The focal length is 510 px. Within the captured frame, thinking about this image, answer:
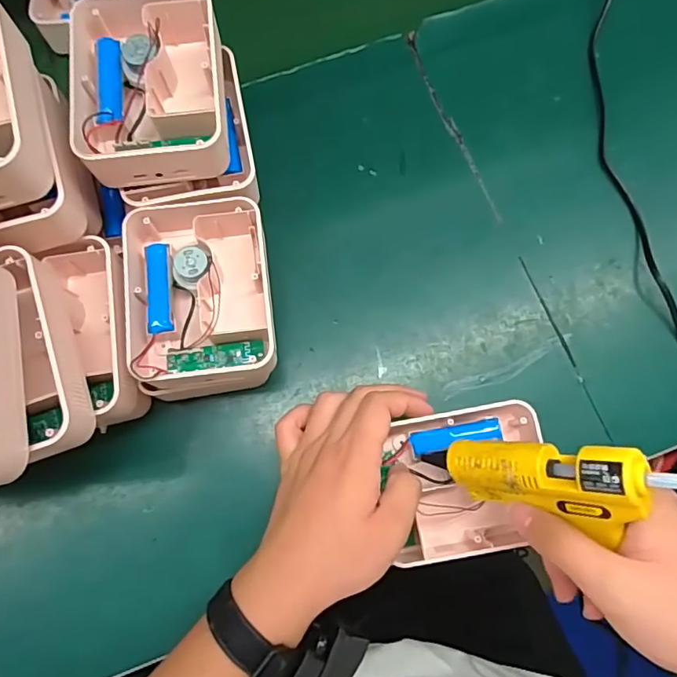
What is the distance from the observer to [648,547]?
0.901 feet

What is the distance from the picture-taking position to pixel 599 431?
42.0cm

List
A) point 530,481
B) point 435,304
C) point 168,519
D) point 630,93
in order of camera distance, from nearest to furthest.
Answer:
point 530,481, point 168,519, point 435,304, point 630,93

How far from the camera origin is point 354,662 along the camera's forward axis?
330 millimetres

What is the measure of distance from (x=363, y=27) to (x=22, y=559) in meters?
0.64

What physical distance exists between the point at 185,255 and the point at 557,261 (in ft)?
1.02

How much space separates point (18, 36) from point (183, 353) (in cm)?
22.4

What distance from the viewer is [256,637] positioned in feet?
0.99

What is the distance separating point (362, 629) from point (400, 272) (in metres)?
0.35

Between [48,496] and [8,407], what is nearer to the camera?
[8,407]

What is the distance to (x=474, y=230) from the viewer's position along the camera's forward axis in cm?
45.5

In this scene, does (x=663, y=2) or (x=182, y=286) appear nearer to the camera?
(x=182, y=286)

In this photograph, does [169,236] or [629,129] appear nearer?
[169,236]

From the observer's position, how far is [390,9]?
597 mm

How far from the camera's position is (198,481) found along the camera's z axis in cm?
40.3

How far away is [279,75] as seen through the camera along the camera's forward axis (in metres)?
0.48

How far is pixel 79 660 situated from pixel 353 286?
351 millimetres

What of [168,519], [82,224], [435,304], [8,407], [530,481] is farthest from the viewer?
[435,304]

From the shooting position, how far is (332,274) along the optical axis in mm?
439

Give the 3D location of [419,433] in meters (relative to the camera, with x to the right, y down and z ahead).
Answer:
(0.060, 0.071, 0.385)

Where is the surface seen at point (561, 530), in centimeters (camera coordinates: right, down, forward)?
(12.8, 11.1, 30.1)

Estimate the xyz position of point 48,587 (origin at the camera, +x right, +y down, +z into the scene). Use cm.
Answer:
(-21.6, 18.5, 37.5)

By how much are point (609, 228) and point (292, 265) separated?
0.914 feet
